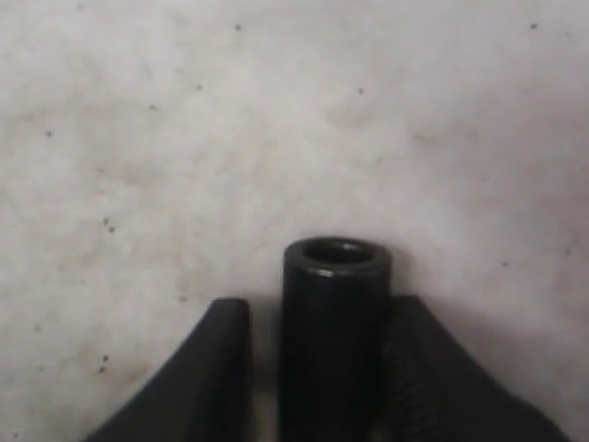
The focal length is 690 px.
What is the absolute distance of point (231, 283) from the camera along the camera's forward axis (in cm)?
12.5

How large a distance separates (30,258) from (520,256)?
86mm

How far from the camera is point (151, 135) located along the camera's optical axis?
11.9cm

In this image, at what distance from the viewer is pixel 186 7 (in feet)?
0.37

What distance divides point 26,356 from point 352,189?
0.223 ft

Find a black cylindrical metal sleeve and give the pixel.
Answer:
[333, 370]

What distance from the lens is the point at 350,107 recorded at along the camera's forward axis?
114mm

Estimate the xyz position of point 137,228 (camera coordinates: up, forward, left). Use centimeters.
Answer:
(-0.1, 12.4, 2.8)

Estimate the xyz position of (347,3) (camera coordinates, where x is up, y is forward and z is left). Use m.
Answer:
(0.035, 0.109, -0.009)

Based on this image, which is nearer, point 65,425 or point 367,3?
point 367,3

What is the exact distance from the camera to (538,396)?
0.405ft

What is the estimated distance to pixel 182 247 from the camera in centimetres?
12.4

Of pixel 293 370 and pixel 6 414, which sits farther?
pixel 6 414

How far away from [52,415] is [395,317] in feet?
0.23

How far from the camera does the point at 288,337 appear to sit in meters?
0.11

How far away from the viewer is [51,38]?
4.58 inches

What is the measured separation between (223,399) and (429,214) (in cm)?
4.7
